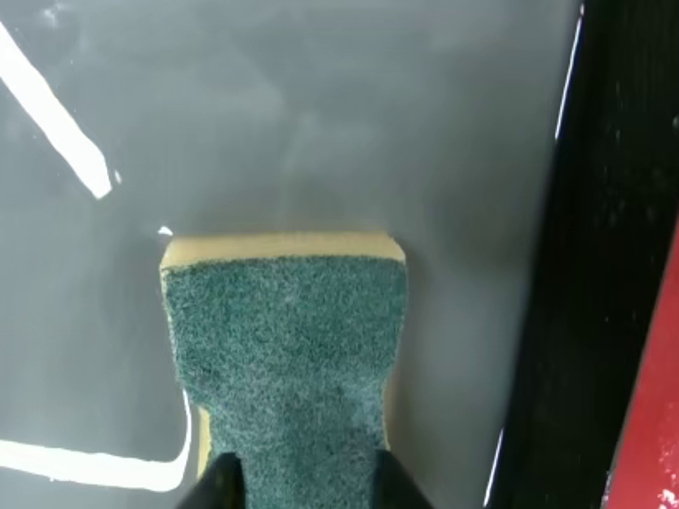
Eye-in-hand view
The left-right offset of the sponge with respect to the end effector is 0.2 inches to the left.
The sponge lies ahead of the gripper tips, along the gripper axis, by 1.2 inches.
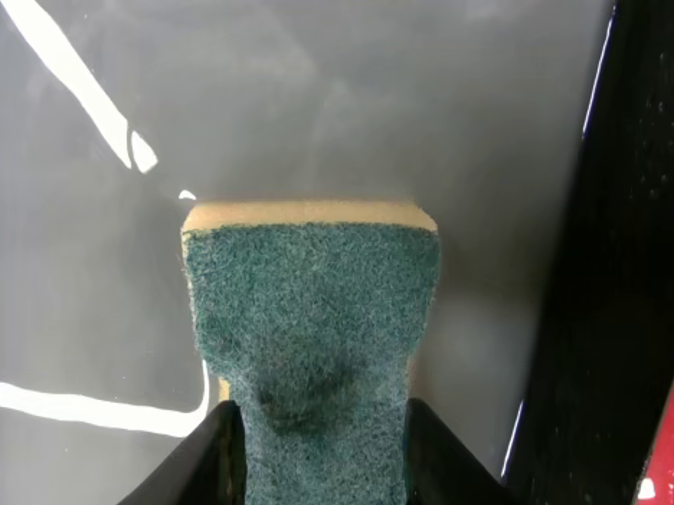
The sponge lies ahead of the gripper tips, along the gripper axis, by 0.6 inches.
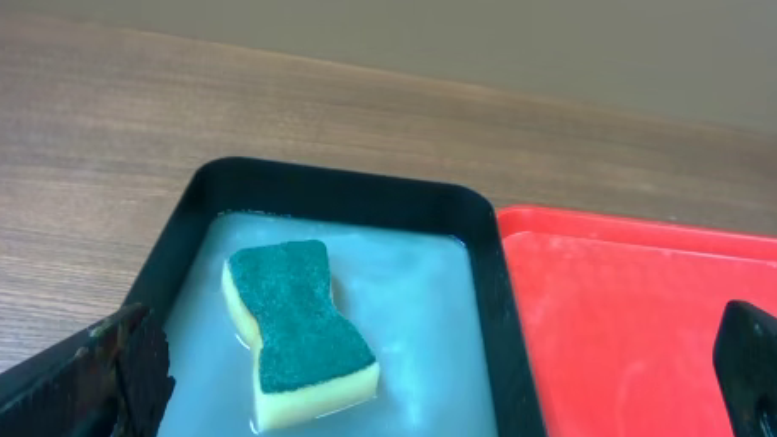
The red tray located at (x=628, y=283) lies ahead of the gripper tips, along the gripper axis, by 8.8 inches.
